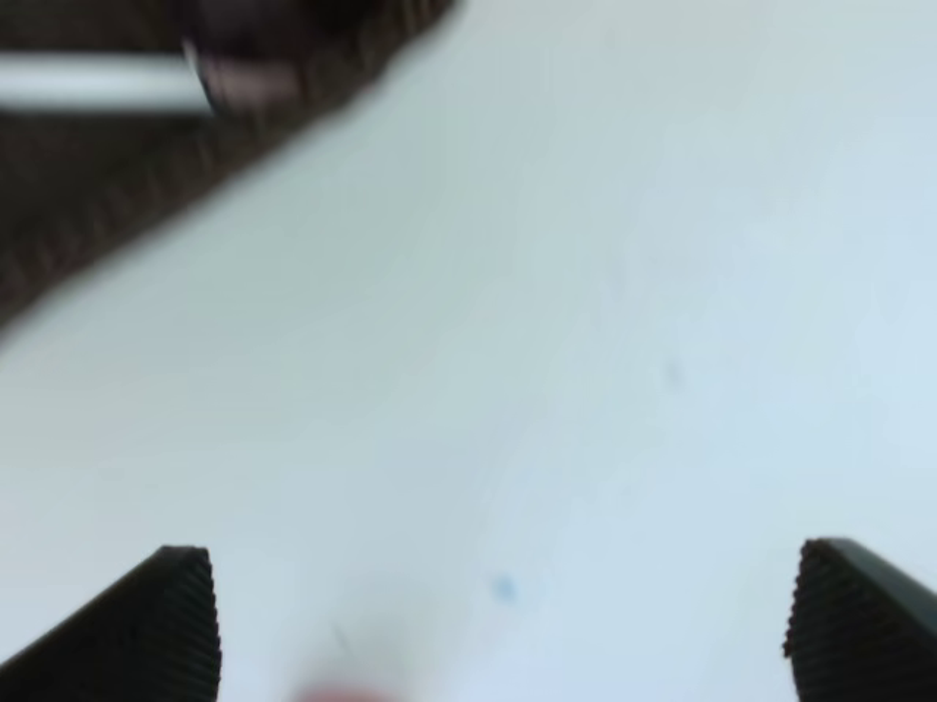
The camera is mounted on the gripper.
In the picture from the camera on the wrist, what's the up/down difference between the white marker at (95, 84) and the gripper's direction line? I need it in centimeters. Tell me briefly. You need 3.6 centimetres up.
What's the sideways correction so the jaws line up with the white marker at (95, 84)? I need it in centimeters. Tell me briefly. About 15.4 centimetres to the left, I think.
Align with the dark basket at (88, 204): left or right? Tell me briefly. Left, that's it.
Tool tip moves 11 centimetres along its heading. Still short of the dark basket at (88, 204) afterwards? Yes
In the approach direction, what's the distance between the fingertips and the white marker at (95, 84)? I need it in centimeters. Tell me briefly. Still 27.2 centimetres.
